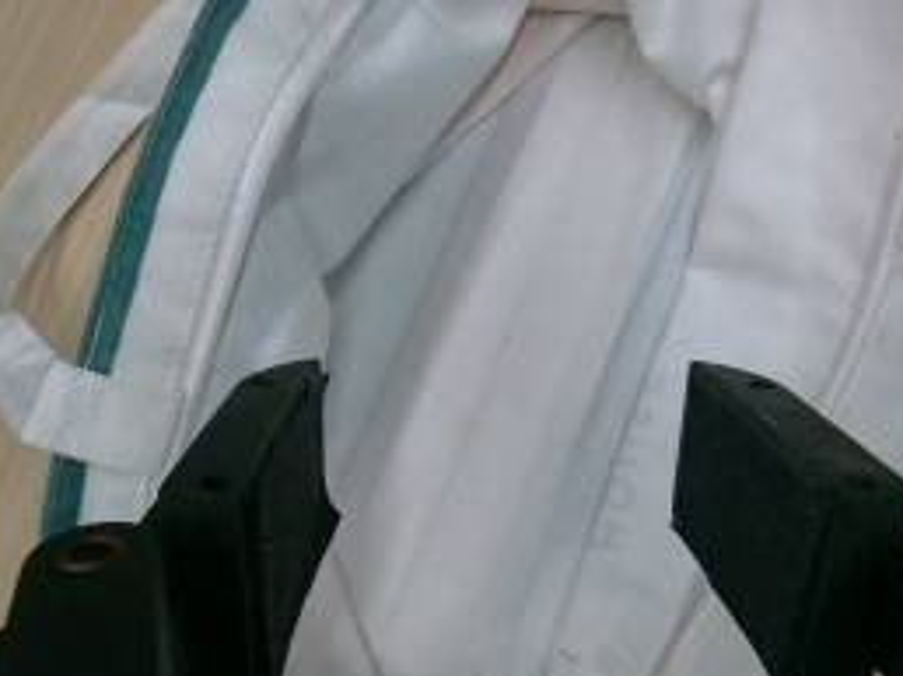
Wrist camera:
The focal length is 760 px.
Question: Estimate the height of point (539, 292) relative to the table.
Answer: 0.0 cm

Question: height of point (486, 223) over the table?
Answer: 0.0 cm

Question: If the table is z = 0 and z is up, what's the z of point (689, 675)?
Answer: 3.5 cm

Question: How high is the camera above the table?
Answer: 23.9 cm

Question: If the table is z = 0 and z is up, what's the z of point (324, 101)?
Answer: 7.0 cm

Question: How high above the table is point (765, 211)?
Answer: 2.7 cm

